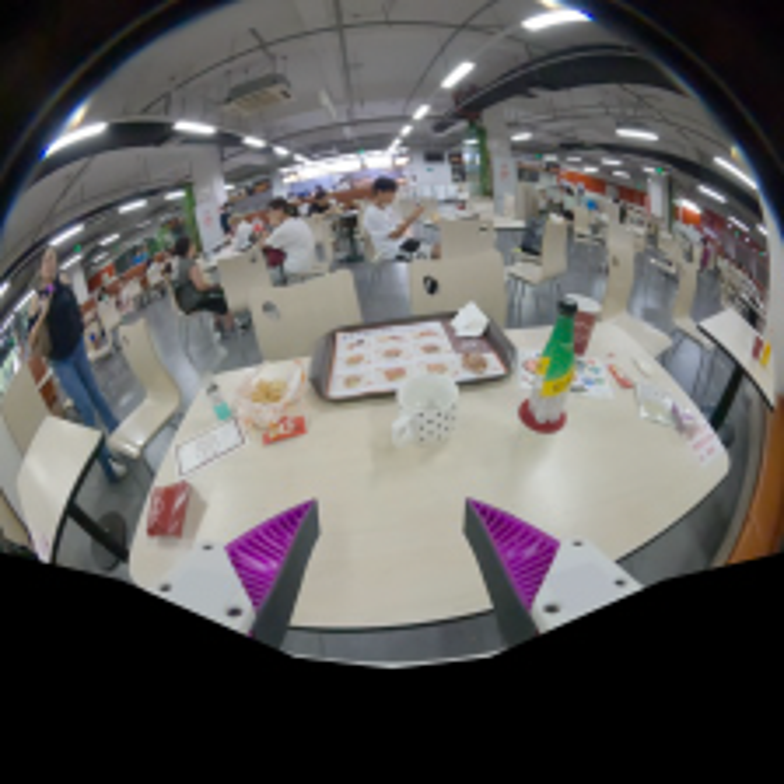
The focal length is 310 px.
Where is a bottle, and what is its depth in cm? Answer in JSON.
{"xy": [544, 411], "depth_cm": 44.9}
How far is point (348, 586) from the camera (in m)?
0.309
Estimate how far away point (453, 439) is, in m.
0.476
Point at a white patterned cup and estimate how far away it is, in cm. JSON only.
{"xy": [418, 425], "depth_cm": 43.2}
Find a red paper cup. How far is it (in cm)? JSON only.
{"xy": [589, 313], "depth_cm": 53.2}
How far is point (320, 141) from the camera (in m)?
5.156
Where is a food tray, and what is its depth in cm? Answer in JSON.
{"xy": [495, 341], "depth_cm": 65.0}
